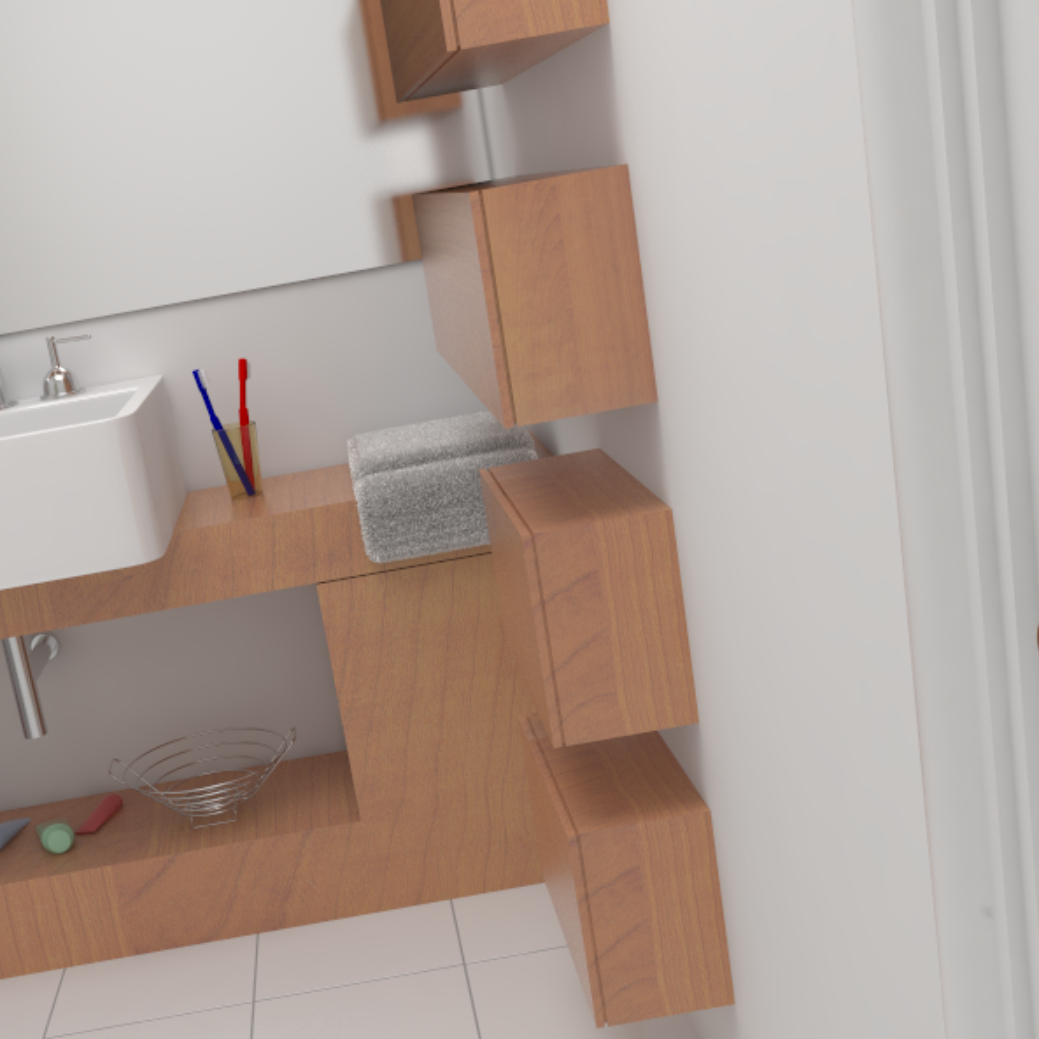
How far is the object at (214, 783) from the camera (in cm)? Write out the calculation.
Edges: (109, 772), (295, 739)
Actual size ≈ 33.3 cm
Apparent size = √((295 - 109)² + (772 - 739)²) = 189 px
Focal length ≈ 1550 px
Depth = focal length × actual size / apparent size = 1550 × 33.3 / 189 = 273.1 cm
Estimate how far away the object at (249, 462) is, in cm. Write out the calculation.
Edges: (235, 425), (255, 494)
Actual size ≈ 12.3 cm
Apparent size = √((255 - 235)² + (494 - 425)²) = 72 px
Depth = focal length × actual size / apparent size = 1550 × 12.3 / 72 = 264.8 cm
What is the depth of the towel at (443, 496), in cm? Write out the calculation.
Edges: (352, 487), (537, 454)
Actual size ≈ 31.6 cm
Apparent size = √((537 - 352)² + (487 - 454)²) = 188 px
Depth = focal length × actual size / apparent size = 1550 × 31.6 / 188 = 260.5 cm
